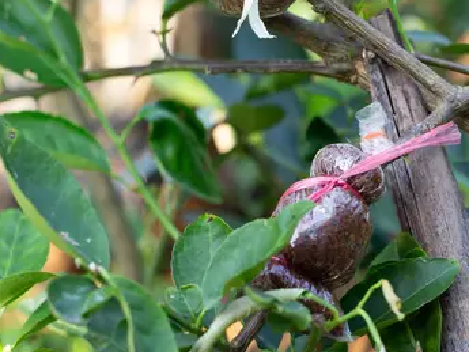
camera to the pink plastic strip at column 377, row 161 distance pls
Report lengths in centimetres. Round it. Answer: about 60 cm
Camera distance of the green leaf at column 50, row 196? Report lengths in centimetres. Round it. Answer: about 57 cm
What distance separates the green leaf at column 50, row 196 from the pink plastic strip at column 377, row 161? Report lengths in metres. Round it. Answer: about 0.14 m
